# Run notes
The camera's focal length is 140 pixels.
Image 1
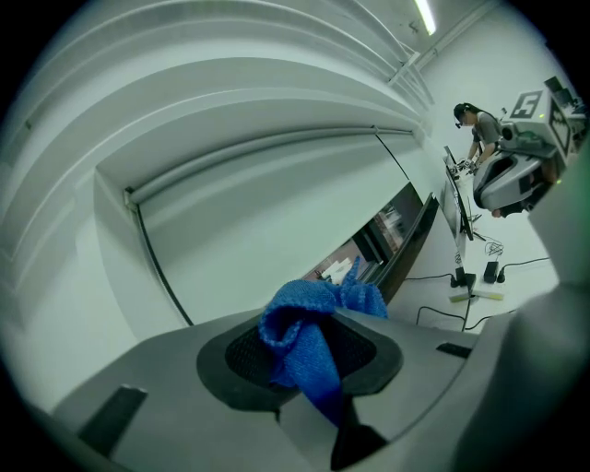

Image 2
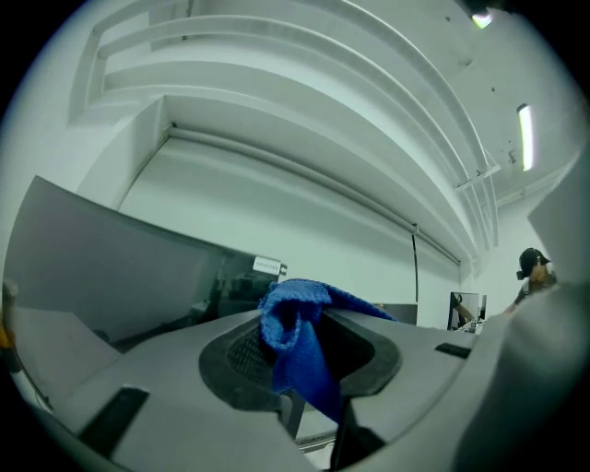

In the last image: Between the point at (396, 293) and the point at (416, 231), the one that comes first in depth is the point at (396, 293).
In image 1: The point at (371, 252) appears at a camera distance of 29.0 inches.
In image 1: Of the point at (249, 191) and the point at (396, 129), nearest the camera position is the point at (249, 191).
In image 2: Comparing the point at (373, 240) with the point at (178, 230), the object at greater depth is the point at (373, 240).
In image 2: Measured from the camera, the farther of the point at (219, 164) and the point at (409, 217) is the point at (409, 217).
